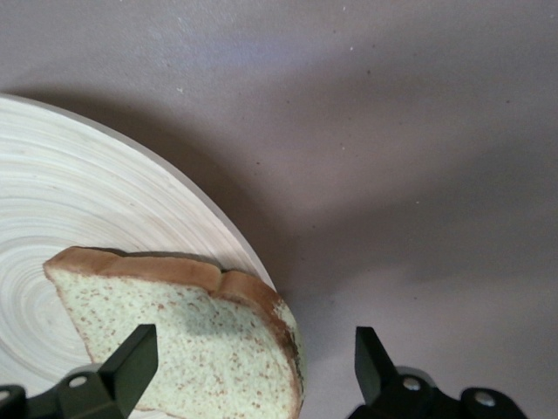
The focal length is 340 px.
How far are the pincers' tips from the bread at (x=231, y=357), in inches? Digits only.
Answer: 0.7
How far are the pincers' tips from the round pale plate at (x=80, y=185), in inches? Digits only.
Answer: 4.4
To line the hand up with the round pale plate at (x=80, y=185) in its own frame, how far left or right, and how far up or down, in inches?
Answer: 3.4 to the left, then 2.8 up
